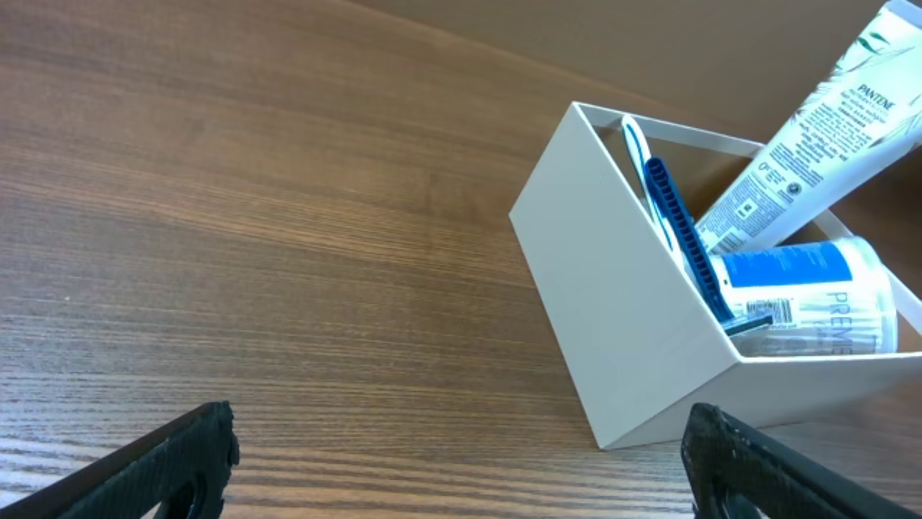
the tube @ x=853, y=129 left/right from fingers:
9.0 in right
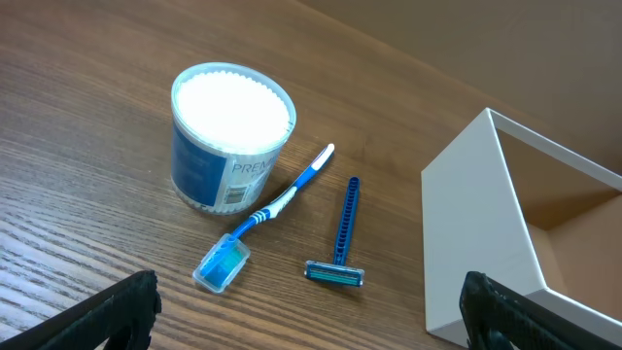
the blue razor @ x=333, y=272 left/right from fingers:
0.7 in right
